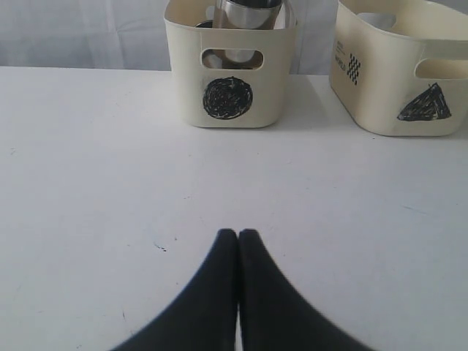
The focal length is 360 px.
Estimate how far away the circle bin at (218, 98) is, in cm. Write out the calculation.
Actual size ≈ 15.5 cm
Edges: (171, 63), (290, 63)
Size in pixels = 290 − 171 = 119 px
Distance = focal length × actual size / size in pixels = 360 × 15.5 / 119 = 46.9 cm
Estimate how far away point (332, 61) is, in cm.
62.9
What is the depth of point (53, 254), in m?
0.32
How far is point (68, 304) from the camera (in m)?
0.28
